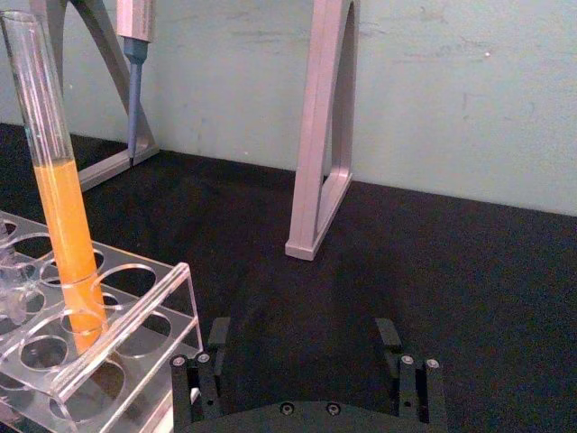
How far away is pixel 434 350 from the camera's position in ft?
0.75

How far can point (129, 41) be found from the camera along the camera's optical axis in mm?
280

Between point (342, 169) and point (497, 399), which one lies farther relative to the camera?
point (342, 169)

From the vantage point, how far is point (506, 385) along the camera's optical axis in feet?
0.68

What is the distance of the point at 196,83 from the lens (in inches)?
18.11

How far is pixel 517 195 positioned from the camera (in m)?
0.39

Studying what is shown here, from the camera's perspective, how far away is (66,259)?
0.597 feet

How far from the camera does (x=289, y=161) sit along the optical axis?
46.9 cm

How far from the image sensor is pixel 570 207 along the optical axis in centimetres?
37.6

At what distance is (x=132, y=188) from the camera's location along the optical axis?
1.369 feet

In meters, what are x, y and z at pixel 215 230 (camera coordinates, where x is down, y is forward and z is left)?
(0.013, 0.343, 0.068)

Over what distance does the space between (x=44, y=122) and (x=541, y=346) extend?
321 mm

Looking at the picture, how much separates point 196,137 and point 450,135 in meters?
0.33

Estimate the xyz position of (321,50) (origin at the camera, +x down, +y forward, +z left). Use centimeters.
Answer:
(-12.0, 25.4, -2.5)

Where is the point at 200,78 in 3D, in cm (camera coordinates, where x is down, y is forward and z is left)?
(-17.7, 45.5, 11.0)

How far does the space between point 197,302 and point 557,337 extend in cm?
25.1

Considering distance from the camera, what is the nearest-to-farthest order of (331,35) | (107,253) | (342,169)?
(107,253) < (331,35) < (342,169)

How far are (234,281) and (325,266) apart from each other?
76 mm

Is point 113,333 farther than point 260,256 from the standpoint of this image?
No

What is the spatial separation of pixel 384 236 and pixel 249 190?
0.540ft

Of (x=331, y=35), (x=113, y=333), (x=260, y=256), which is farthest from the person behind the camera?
(x=260, y=256)

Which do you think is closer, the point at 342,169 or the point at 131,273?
the point at 131,273

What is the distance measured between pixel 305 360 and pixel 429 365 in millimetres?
105
